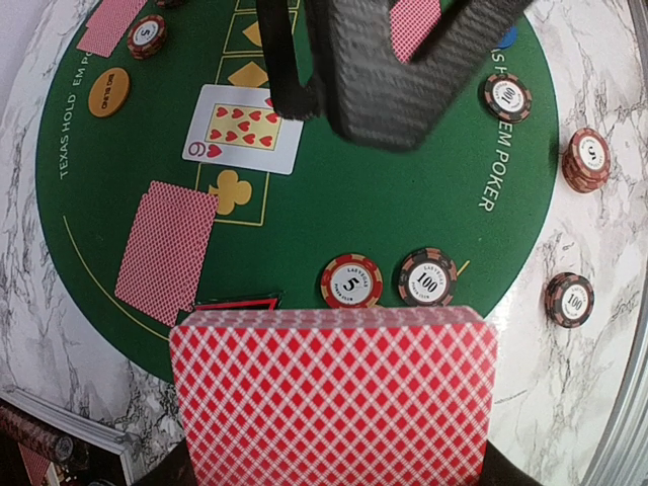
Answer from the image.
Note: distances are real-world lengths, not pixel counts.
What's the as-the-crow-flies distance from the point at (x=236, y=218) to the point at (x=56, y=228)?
Roughly 19.1 cm.
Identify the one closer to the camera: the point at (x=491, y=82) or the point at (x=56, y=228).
The point at (x=491, y=82).
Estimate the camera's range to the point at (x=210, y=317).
Roughly 6.5 cm.
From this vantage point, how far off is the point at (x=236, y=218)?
Roughly 23.5 cm.
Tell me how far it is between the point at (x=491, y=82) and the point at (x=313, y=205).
Roughly 16.2 cm.
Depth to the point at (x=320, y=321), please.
Roughly 6.1 cm.
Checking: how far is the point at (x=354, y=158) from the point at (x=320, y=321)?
Roughly 18.4 cm.
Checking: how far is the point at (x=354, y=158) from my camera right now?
Roughly 22.8 cm.
